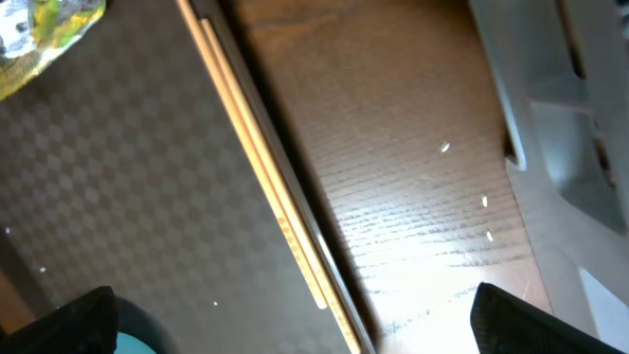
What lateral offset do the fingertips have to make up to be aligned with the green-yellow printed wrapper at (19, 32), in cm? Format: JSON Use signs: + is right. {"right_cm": -18.8}
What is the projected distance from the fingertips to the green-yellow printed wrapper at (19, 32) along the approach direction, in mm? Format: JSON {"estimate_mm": 178}
